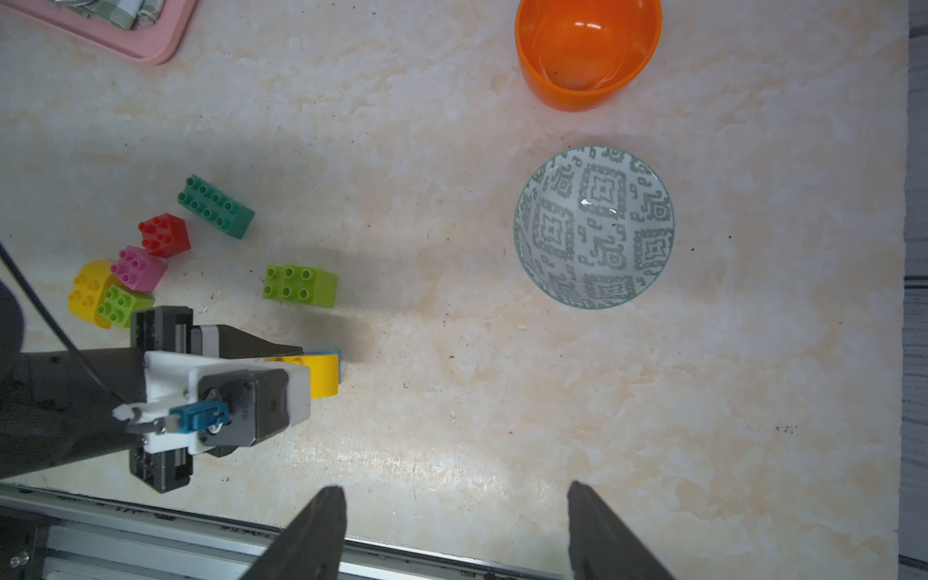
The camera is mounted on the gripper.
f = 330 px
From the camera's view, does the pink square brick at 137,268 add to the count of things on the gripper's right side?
no
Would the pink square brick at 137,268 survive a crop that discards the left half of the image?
no
